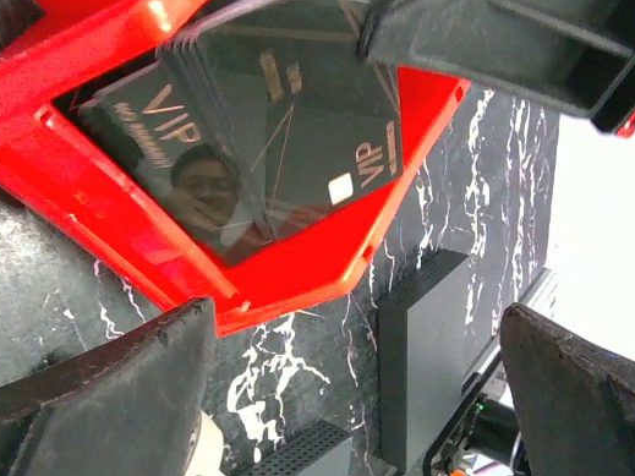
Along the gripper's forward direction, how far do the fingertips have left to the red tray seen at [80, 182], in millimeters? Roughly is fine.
27 mm
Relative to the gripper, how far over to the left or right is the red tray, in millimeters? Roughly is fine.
78 mm left
